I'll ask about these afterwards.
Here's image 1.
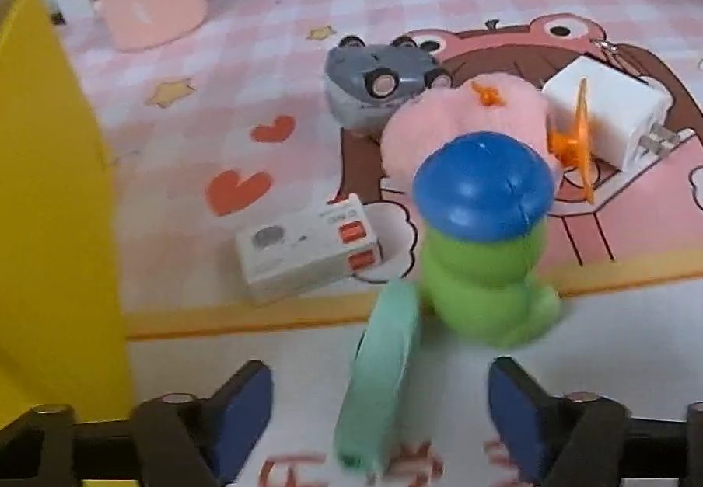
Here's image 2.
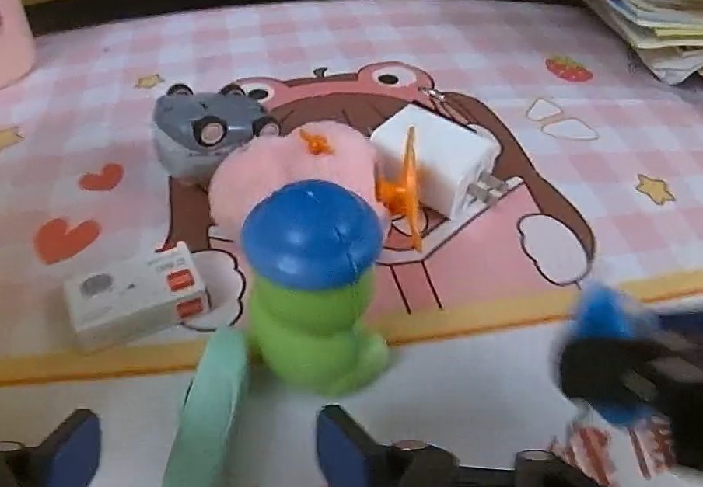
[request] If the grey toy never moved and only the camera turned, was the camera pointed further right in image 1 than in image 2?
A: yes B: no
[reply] B: no
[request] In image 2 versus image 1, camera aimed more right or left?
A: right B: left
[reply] A: right
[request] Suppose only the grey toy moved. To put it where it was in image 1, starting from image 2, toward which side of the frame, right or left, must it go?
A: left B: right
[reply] B: right
